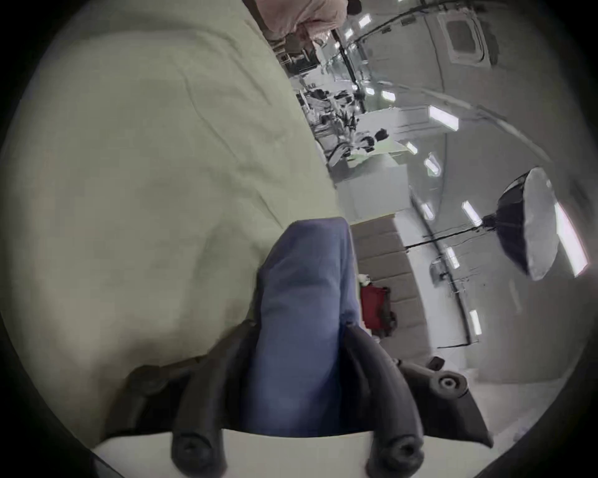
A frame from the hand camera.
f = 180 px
Please report the distance between the lens and point (286, 117). Answer in cm. Round it. Say it as you would aloud. Answer: thirty-one centimetres
Depth difference? point (388, 310) vs. point (228, 151). Answer in cm. Round it. Say it as you would aloud. Answer: sixty-six centimetres
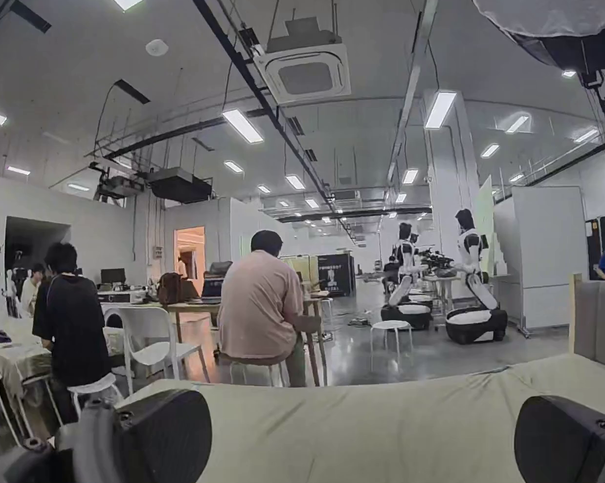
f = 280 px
Please report the distance between the lens and point (369, 213). Answer in cm. Round it. Say it as you would aloud. Answer: seven hundred ninety centimetres
Depth difference? point (261, 94) vs. point (514, 244). Answer in cm. Round it. Say it as you would aloud. Answer: one hundred twenty-two centimetres
